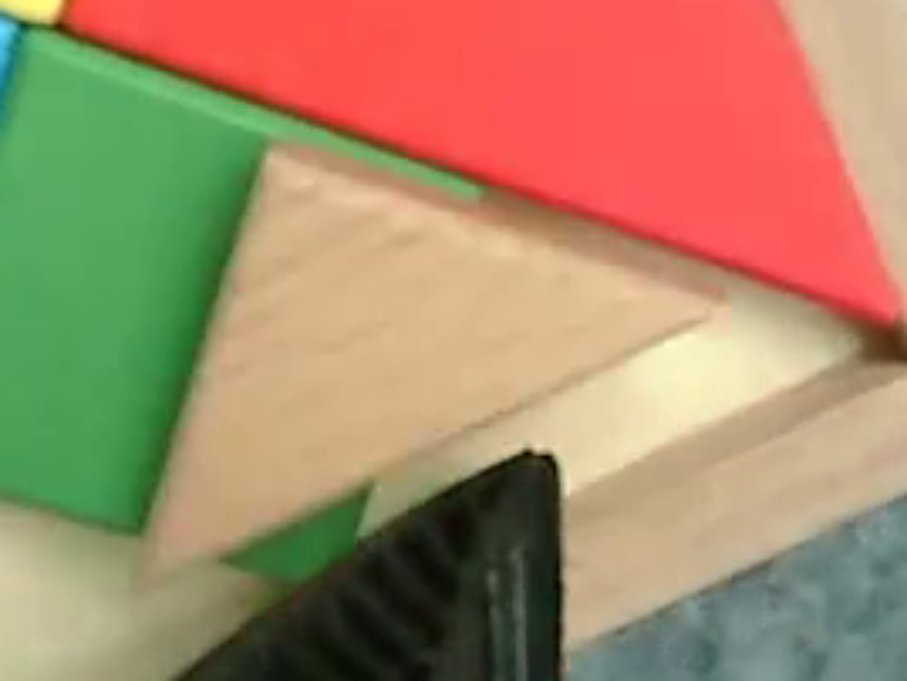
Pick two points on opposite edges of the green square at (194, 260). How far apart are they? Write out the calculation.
Actual size ≈ 3.5 cm
Edges: (100, 525), (250, 106)
Size in the image = √((250 - 100)² + (525 - 106)²) = 445 px
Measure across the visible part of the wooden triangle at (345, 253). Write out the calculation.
Actual size ≈ 2.4 cm
Edges: (296, 152), (436, 440)
Size in the image = √((436 - 296)² + (440 - 152)²) = 320 px
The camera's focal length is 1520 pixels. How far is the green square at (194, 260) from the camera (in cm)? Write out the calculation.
Distance from the camera = focal length × actual size / size in the image = 1520 × 3.5 / 445 = 12.0 cm
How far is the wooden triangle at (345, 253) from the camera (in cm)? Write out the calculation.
Distance from the camera = focal length × actual size / size in the image = 1520 × 2.4 / 320 = 11.4 cm
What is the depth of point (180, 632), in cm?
12.7
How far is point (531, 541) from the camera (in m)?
0.113
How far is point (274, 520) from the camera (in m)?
0.117
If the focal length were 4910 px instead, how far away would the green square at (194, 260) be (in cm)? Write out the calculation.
Distance from the camera = focal length × actual size / size in the image = 4910 × 3.5 / 445 = 38.6 cm
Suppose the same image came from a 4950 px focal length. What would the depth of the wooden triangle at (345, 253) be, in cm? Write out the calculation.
Distance from the camera = focal length × actual size / size in the image = 4950 × 2.4 / 320 = 37.1 cm
